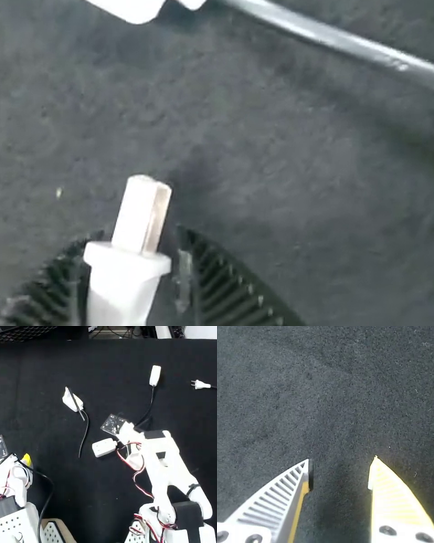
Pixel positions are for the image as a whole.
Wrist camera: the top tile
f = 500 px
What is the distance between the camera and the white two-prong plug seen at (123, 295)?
10.6cm
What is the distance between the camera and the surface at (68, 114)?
11.6cm
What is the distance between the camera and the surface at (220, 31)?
11.4cm
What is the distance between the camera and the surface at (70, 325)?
9.4cm
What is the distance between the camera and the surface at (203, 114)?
12.0cm
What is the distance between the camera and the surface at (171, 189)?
12.6cm
